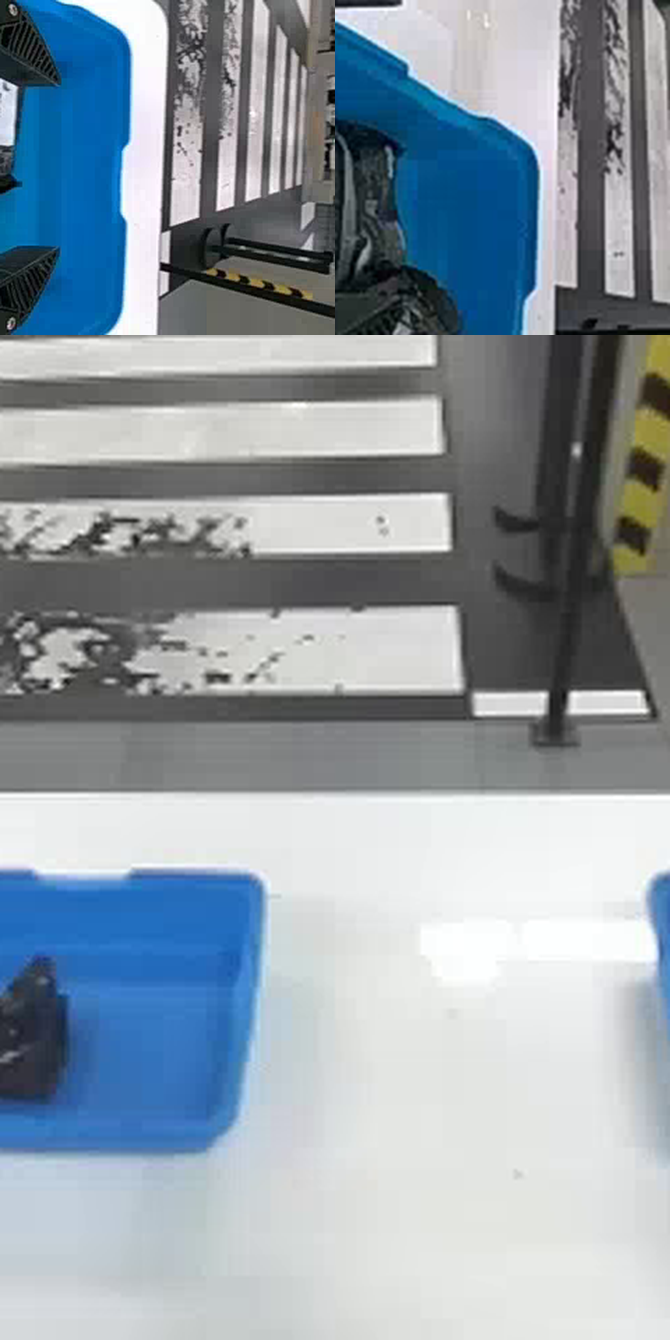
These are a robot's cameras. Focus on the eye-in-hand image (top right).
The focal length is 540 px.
**Depth of the spot at 603,48 from the viewer? Answer in m.**
3.02

**Which would the camera see as farther away: the spot at 576,86 or the spot at 336,245?**
spot at 576,86

**From the spot at 566,211, how far is the spot at 576,86? Answer in m.**
0.64

**How far away does the spot at 376,153 sit from the point where this was shot? Answer in m.**
0.37

**From where the camera stands, is the spot at 566,211 or the spot at 476,61 closer?**
spot at 476,61

**The spot at 563,131 — depth? Answer in m.**
2.44

**How far would I have to move to get from the spot at 603,48 to the spot at 336,245 in a straight line? Answer in m.**
2.87

